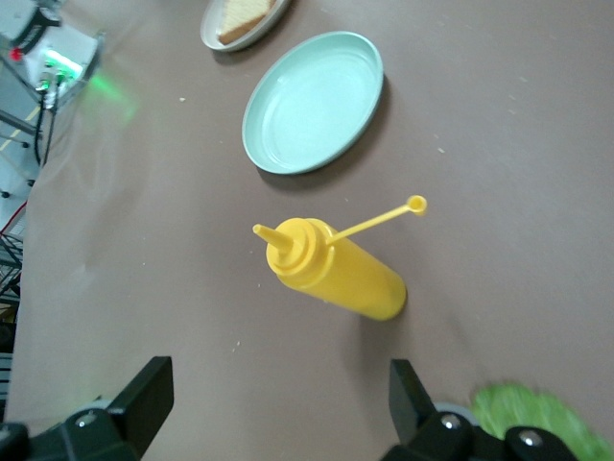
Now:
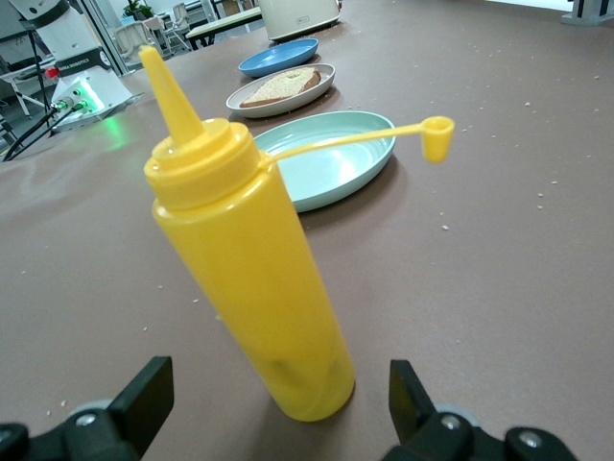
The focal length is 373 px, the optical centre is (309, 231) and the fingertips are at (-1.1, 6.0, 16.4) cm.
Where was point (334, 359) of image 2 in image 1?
[392, 290]
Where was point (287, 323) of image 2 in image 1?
[366, 294]
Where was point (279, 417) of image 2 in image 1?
[369, 322]
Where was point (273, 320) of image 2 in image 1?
[359, 296]
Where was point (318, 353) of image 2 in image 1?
[384, 294]
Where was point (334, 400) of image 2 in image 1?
[397, 305]
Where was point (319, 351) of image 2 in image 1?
[384, 293]
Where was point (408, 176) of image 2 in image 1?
[401, 96]
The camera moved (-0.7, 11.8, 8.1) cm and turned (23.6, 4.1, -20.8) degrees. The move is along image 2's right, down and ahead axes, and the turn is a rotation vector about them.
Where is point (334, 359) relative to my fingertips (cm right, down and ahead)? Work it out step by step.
In image 1: (392, 290)
Lens distortion: small
Without the rotation = (392, 290) rotated by (-23.6, -4.1, 20.8) degrees = (315, 491)
Disparity in y = 491 - 359 = 132 px
Pixels from centre = 491 - 231 = 260 px
Depth = (focal length * move down - pixels from centre * move ahead) / disparity = (373 * 11.8 - 260 * 8.1) / 132 = (4401.4 - 2106) / 132 = 2295.4 / 132 = 17.4 cm
Right of the camera = (x - centre x) * depth / focal length = (334 - 309) * 17.4 / 373 = 1.2 cm
Down from the camera = (y - centre y) * depth / focal length = (359 - 231) * 17.4 / 373 = 6.0 cm
From the fingertips = (right, down, depth) - fingertips = (1.2, 6.0, 17.4) - (-1.1, 6.0, 16.4) = (2.3, 0.0, 1.0) cm
If I closed now, would that point be between the fingertips? maybe
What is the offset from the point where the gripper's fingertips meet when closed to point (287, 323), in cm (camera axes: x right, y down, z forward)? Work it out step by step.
In image 1: (366, 294)
Lens distortion: small
Without the rotation = (366, 294) rotated by (-23.6, -4.1, 20.8) degrees = (285, 486)
Disparity in y = 486 - 323 = 163 px
Pixels from centre = 486 - 231 = 255 px
Depth = (focal length * move down - pixels from centre * move ahead) / disparity = (373 * 11.8 - 255 * 8.1) / 163 = (4401.4 - 2065.5) / 163 = 2335.9 / 163 = 14.3 cm
Right of the camera = (x - centre x) * depth / focal length = (287 - 309) * 14.3 / 373 = -0.8 cm
Down from the camera = (y - centre y) * depth / focal length = (323 - 231) * 14.3 / 373 = 3.5 cm
From the fingertips = (right, down, depth) - fingertips = (-0.8, 3.5, 14.3) - (-1.1, 6.0, 16.4) = (0.3, -2.5, -2.1) cm
If I closed now, would that point be between the fingertips? no
